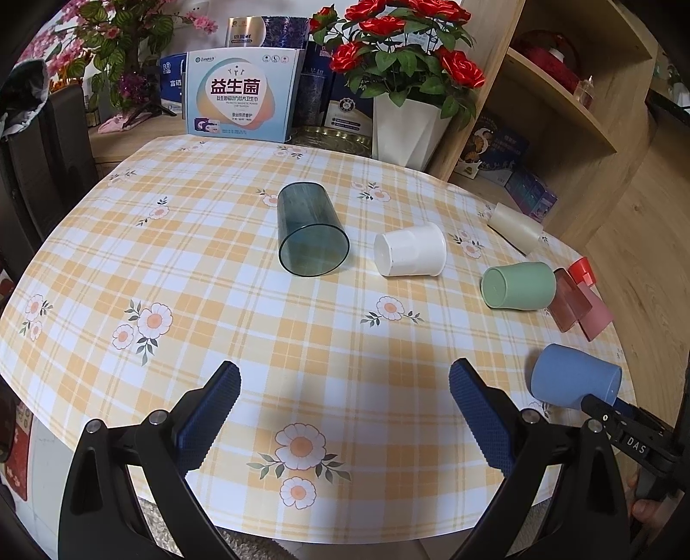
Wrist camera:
The z-distance from the camera to pixel (117, 239) is 9.6 inches.
The z-distance from the camera to pixel (241, 193) is 13.6 inches.
The z-distance from the camera to pixel (186, 360) is 7.5 inches.
The z-distance from the camera to pixel (477, 192) is 24.7 inches.
The z-distance from the camera to pixel (425, 282) is 12.4 inches.
The z-distance from the camera to pixel (279, 346) is 8.7 inches.
